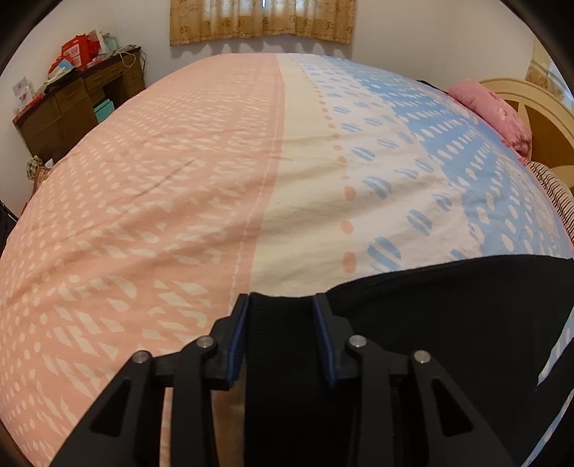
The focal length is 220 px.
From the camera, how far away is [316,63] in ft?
2.02

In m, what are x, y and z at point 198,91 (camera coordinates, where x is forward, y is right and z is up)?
(0.344, -0.166, 0.313)

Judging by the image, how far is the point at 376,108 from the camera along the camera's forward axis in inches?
13.26

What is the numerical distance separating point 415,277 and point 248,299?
10.8 centimetres

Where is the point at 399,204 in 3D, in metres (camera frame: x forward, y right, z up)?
(0.179, 0.110, 0.038)

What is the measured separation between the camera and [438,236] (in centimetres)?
16.3

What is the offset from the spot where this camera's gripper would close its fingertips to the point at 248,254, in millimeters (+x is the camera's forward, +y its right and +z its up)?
(7, -20, 29)

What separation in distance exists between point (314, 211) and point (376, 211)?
56mm

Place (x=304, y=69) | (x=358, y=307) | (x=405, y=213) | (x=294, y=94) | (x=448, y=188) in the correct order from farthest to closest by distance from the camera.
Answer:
(x=304, y=69)
(x=294, y=94)
(x=448, y=188)
(x=405, y=213)
(x=358, y=307)

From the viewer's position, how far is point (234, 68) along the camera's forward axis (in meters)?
0.50

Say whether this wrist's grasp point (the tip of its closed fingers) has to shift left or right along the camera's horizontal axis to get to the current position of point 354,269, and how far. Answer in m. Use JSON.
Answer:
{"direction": "right", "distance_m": 0.049}

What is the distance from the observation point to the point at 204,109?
0.28 meters

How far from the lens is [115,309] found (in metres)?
0.10

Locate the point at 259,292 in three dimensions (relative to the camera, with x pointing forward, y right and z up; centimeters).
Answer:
(12.4, -1.2, -2.7)

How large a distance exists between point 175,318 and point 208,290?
0.085 ft

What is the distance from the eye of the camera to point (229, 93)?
324mm

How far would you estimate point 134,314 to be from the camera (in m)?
0.10

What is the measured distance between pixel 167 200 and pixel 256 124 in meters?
0.16

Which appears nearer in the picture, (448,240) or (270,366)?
(270,366)

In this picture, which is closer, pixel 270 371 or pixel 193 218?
pixel 270 371

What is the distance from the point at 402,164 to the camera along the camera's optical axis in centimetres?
22.0

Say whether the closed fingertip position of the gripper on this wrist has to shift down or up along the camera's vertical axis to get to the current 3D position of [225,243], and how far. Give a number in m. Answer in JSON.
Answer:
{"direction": "up", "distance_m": 0.036}

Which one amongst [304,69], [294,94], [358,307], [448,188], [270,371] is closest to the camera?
[270,371]

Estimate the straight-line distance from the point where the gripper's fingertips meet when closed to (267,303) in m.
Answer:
0.02

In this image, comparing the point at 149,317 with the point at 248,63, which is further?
the point at 248,63

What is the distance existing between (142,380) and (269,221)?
12.6cm

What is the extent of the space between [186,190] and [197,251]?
6.2 centimetres
